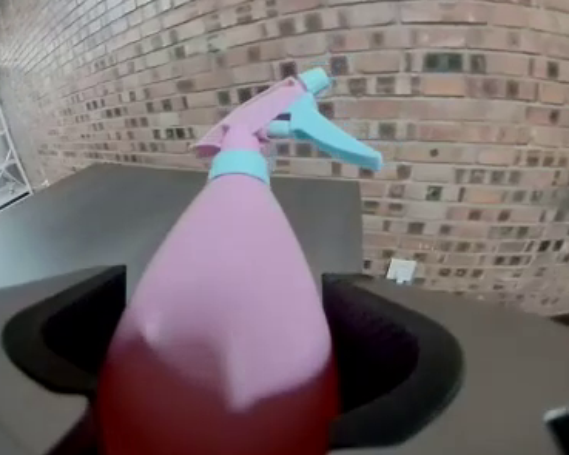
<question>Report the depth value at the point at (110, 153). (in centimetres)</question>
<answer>98 cm</answer>
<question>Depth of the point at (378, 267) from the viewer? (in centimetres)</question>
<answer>92 cm</answer>
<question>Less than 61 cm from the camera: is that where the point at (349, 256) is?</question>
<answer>Yes</answer>
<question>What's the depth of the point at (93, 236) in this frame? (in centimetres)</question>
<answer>46 cm</answer>
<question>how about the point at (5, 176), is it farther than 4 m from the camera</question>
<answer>No</answer>
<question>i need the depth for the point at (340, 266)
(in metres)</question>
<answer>0.42 m</answer>
